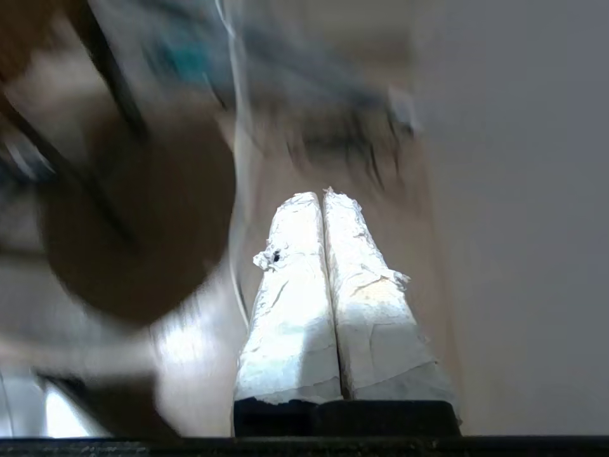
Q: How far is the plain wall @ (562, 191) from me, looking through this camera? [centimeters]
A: Maybe 44.3 cm.
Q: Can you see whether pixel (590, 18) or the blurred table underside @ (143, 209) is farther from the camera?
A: Looks like the blurred table underside @ (143, 209).
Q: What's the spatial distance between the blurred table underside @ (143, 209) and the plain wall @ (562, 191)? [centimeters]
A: My estimate is 60.9 cm.
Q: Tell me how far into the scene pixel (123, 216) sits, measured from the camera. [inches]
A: Looks like 27.3 in.
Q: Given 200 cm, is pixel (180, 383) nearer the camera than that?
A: Yes.
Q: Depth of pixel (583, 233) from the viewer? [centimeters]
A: 41.7 cm or so.
